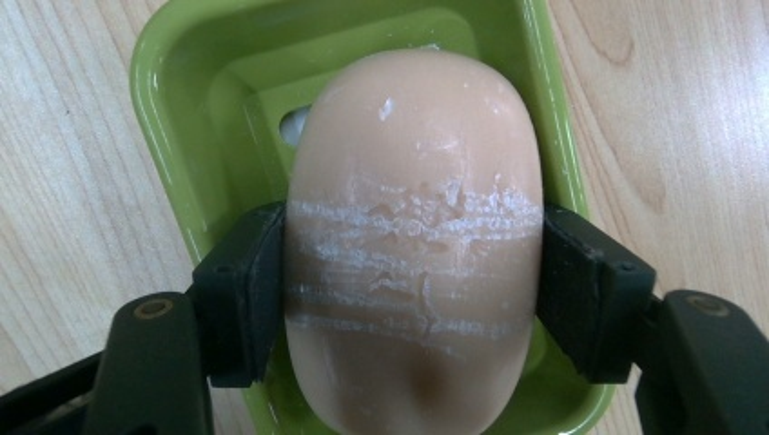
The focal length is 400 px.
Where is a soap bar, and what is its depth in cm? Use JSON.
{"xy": [414, 205], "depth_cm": 7.3}
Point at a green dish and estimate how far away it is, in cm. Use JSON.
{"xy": [238, 58], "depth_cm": 9.9}
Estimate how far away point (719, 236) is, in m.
0.139
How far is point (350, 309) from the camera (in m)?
0.079
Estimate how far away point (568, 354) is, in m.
0.079
